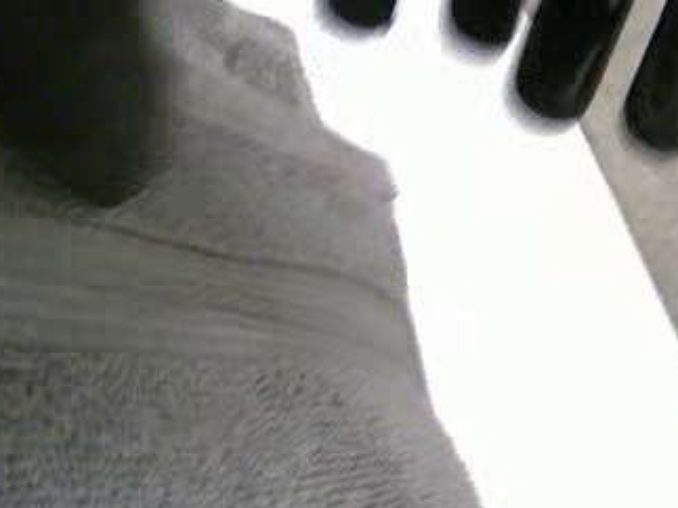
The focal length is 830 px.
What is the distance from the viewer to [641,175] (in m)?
0.631

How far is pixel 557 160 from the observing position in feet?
1.927

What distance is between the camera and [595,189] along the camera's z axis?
618 millimetres

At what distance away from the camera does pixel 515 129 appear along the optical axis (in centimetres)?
55.4

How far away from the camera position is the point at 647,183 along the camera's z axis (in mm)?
626

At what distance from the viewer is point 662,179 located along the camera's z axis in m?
0.619

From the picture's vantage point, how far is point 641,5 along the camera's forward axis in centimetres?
64.4
